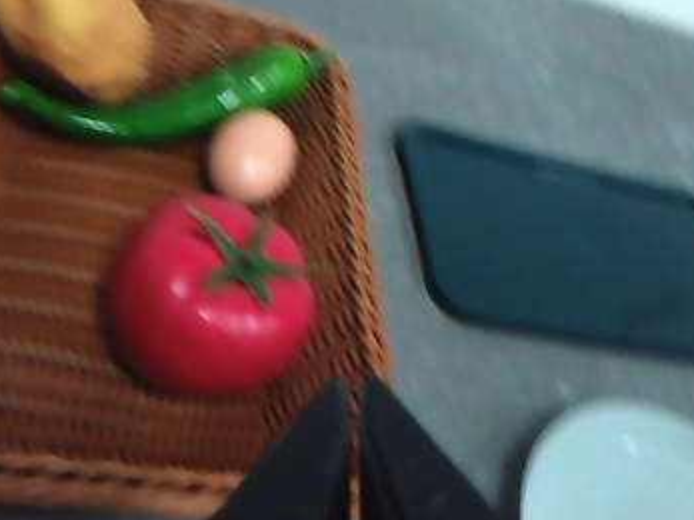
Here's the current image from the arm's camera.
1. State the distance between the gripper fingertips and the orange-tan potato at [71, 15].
approx. 320 mm
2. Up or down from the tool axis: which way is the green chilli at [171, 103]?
down
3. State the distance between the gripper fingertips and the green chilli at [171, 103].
approx. 357 mm
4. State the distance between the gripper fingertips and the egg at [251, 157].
approx. 327 mm
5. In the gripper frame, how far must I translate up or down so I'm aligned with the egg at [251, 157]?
down 70 mm
